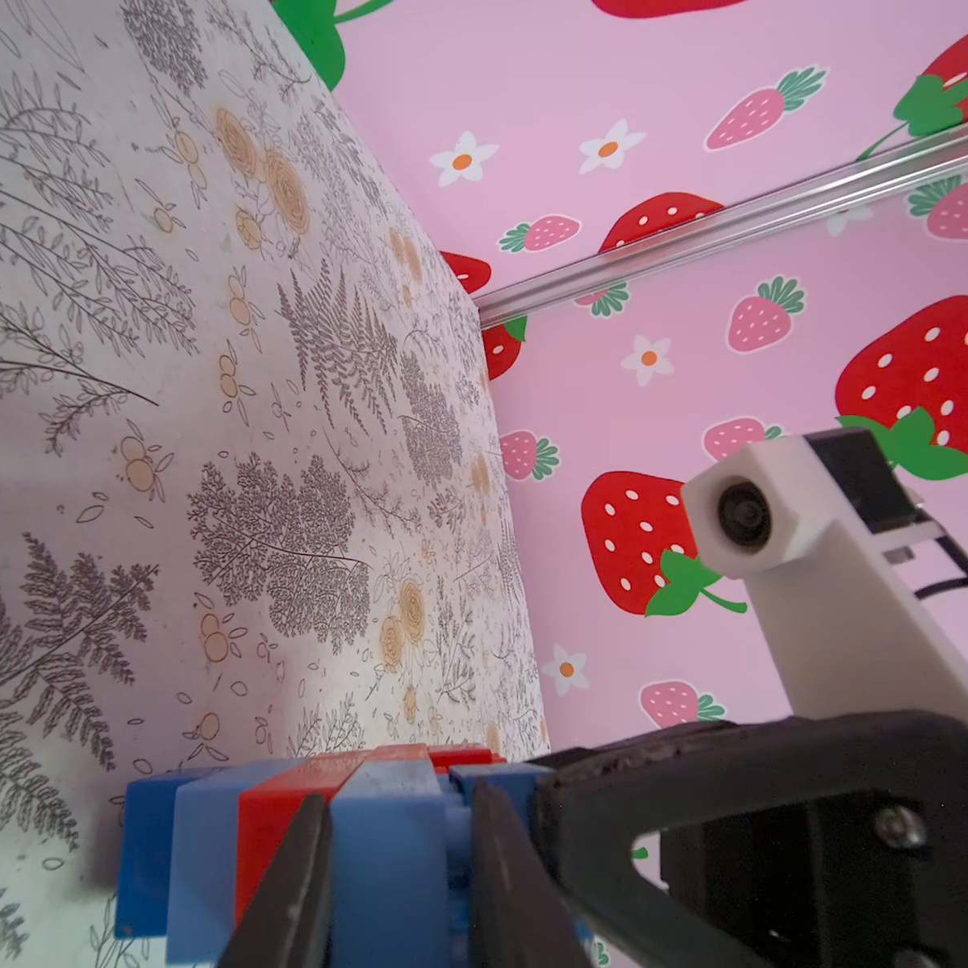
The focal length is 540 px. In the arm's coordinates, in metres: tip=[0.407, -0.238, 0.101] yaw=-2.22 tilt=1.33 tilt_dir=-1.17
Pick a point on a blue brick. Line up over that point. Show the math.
Blue brick: pixel (201, 892)
Spot straight below the gripper: (175, 817)
Offset right in the image ≈ 0.010 m
Offset up in the image ≈ -0.013 m
Image right, in the arm's axes = (cos(yaw), sin(yaw)) = (cos(-2.22), sin(-2.22)) = (-0.605, -0.797)
Image up, in the arm's axes = (-sin(yaw), cos(yaw)) = (0.797, -0.605)
Move = offset right × image right + offset up × image up = 0.010 × (-0.605, -0.797) + (-0.013) × (0.797, -0.605) = (-0.016, 0.000) m
Goal = tip + move = (0.407, -0.238) + (-0.016, 0.000) = (0.391, -0.238) m
Distance to move = √((-0.016)² + 0.000²) = 0.016 m
Already lined up (within 0.02 m)? 0.016 < 0.02, so yes
